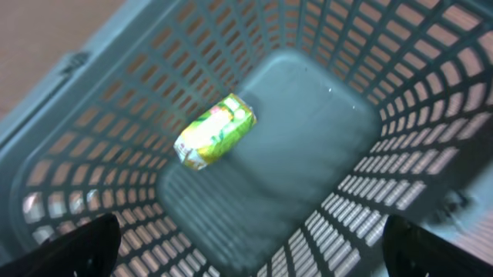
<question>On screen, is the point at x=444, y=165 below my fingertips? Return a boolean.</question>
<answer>false</answer>
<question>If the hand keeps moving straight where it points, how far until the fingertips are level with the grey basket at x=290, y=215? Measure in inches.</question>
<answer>9.2</answer>
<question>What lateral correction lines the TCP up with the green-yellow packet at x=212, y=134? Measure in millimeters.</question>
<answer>54 left</answer>
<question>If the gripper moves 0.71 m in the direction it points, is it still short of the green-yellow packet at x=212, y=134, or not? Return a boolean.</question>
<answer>false</answer>
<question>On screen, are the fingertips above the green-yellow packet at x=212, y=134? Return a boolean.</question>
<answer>false</answer>
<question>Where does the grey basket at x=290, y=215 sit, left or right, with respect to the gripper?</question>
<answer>right</answer>
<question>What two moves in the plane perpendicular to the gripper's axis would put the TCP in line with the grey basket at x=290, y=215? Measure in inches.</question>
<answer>2.6 right / 8.3 down</answer>
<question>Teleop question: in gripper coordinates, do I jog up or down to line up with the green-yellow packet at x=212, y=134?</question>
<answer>down</answer>
